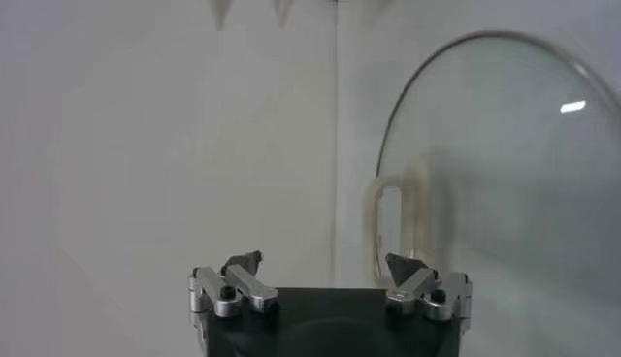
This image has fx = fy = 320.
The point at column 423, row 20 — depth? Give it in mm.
Around 285 millimeters
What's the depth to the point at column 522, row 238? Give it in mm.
Around 190 millimeters
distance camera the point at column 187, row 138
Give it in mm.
Around 553 millimeters
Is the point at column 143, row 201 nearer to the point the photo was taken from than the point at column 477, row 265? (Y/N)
N
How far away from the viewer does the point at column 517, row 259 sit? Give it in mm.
Around 194 millimeters
